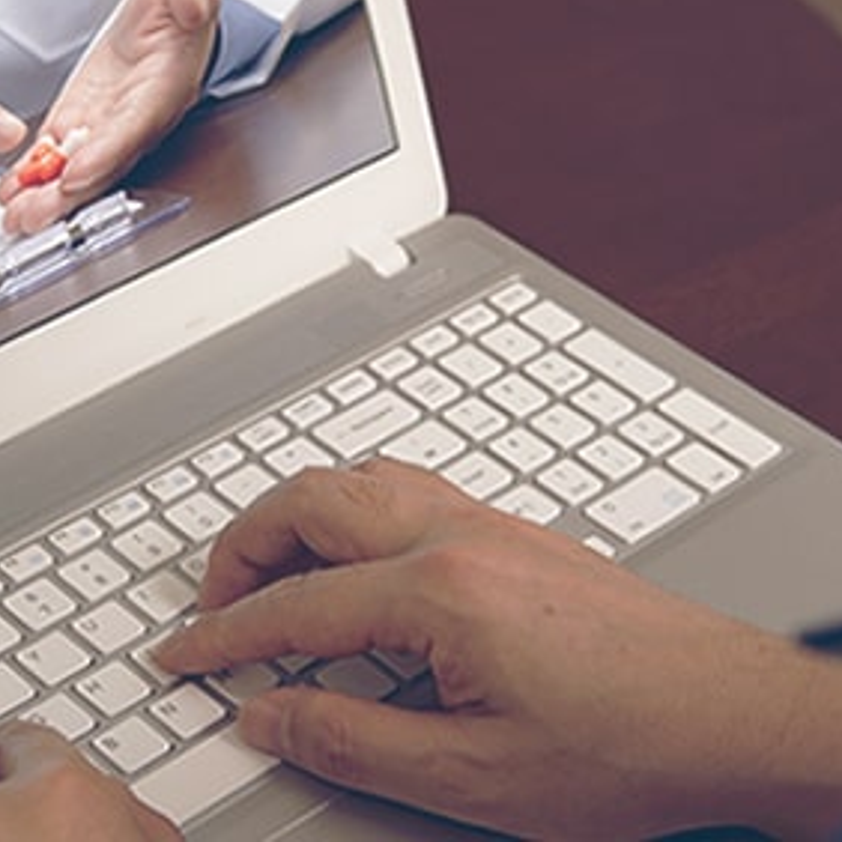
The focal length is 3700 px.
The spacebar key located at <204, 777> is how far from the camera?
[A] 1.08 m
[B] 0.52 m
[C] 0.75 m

A

